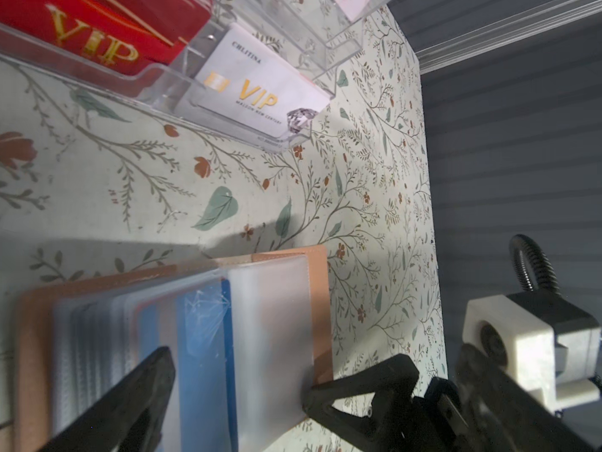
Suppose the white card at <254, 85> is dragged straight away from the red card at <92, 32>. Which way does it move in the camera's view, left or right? right
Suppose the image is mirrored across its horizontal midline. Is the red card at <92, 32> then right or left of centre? left
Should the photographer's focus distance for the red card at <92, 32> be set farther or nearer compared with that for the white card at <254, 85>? nearer
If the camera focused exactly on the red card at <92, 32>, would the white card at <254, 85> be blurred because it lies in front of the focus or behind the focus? behind the focus
